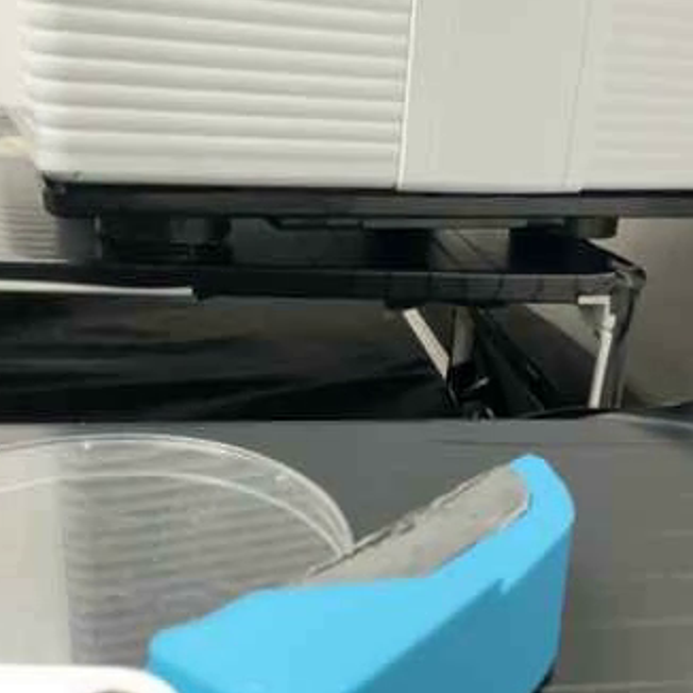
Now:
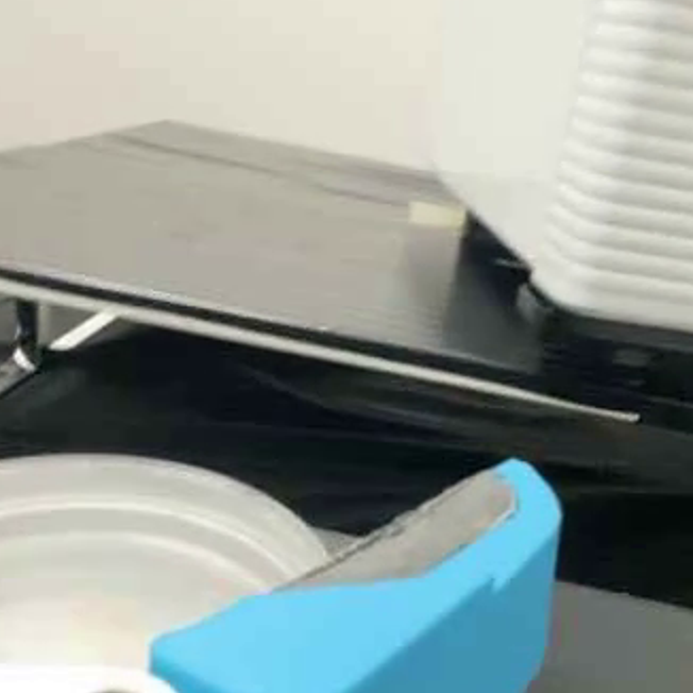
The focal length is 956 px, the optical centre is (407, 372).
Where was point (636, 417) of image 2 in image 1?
[191, 290]
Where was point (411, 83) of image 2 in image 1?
[11, 20]
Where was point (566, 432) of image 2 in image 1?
[226, 349]
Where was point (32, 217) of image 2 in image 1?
out of view
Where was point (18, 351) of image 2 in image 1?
out of view
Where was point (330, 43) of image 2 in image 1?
out of view
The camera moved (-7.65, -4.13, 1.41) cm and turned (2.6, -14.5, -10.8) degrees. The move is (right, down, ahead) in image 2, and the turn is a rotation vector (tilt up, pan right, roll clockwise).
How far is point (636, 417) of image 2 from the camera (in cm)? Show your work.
Match in image 1: (191, 290)
Lens distortion: small
With the camera's turn undone = (191, 290) rotated by (-2.6, 14.5, 10.8) degrees = (450, 319)
Disparity in x = 450 - 636 = -186 px
Pixels from centre = 450 - 407 = 43 px
Depth = (focal length * move right - pixels from centre * move ahead) / disparity = (956 * (-7.65) - 43 * 1.41) / (-186) = (-7313.4 - 60.63) / (-186) = -7374.03 / (-186) = 39.6 cm
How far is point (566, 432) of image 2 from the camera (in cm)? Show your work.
Match in image 1: (226, 349)
Lens distortion: small
With the camera's turn undone = (226, 349) rotated by (-2.6, 14.5, 10.8) degrees = (472, 382)
Disparity in x = 472 - 566 = -94 px
Pixels from centre = 472 - 407 = 65 px
Depth = (focal length * move right - pixels from centre * move ahead) / disparity = (956 * (-7.65) - 65 * 1.41) / (-94) = (-7313.4 - 91.65) / (-94) = -7405.05 / (-94) = 78.8 cm
